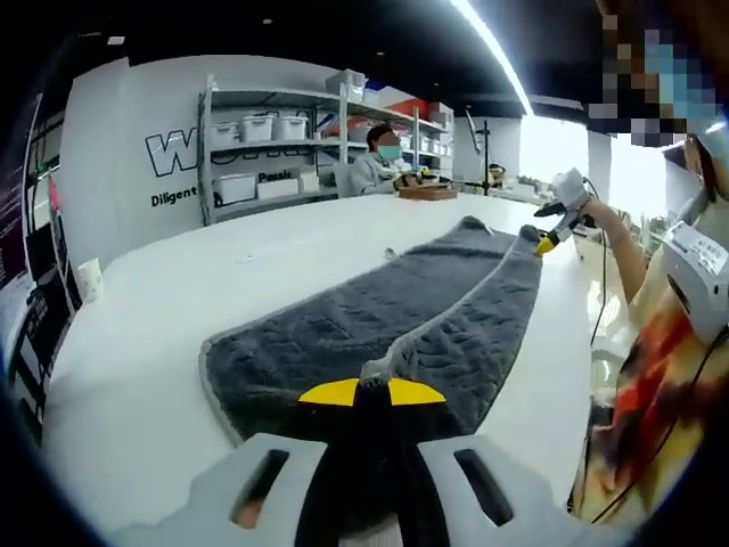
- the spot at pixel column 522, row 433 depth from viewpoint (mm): 119
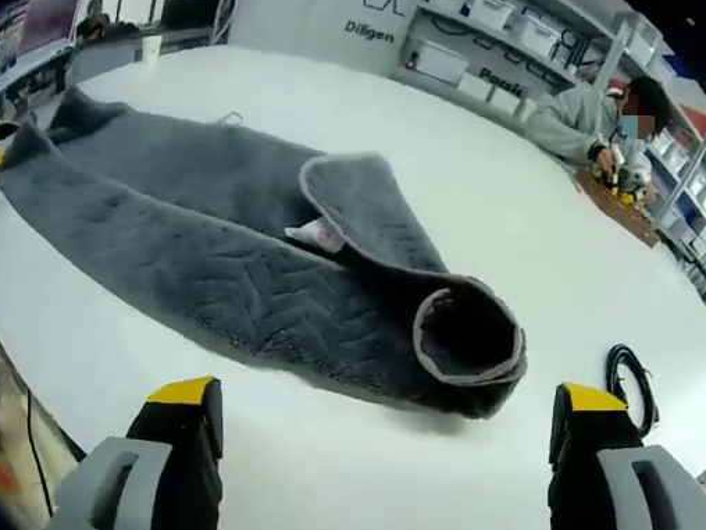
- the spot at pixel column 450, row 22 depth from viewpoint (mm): 1792
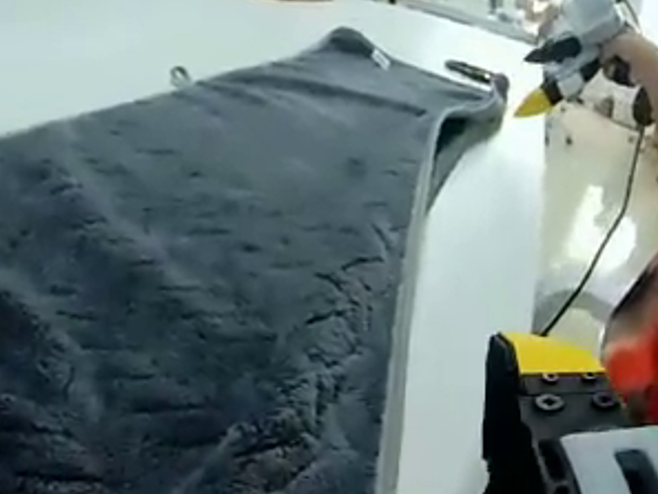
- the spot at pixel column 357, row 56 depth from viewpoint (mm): 660
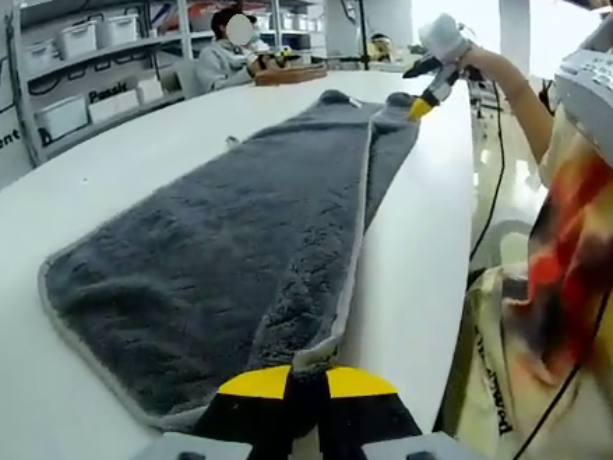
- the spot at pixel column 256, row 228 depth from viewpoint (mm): 241
